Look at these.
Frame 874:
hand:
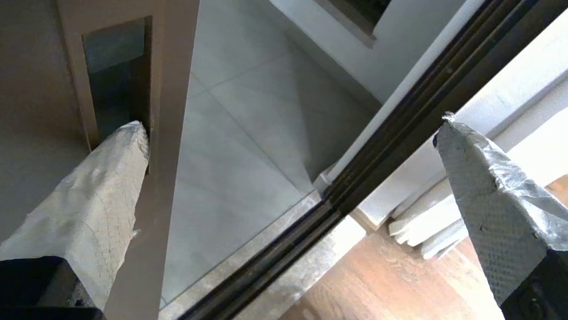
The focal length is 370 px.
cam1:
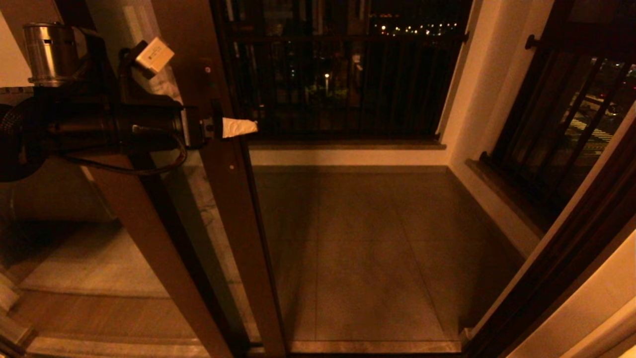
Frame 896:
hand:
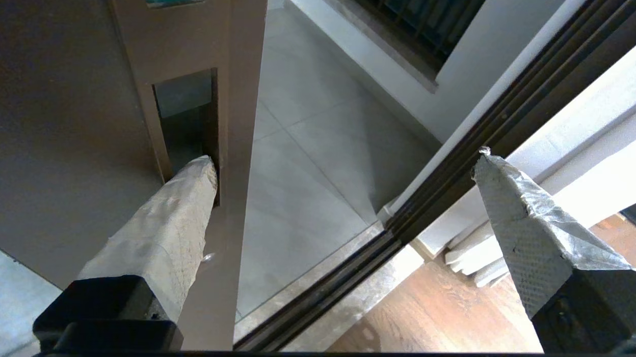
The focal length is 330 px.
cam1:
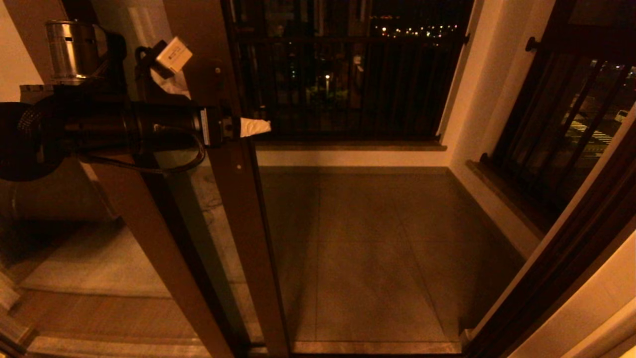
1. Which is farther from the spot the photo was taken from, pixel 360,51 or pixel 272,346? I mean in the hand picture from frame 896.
pixel 360,51
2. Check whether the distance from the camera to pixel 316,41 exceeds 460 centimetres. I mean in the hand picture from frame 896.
no
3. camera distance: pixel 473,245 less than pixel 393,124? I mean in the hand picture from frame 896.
yes
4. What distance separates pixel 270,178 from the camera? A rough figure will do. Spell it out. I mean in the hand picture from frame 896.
one hundred thirty-six centimetres
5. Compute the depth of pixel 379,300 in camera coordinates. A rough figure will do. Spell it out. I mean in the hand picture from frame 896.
one hundred sixteen centimetres
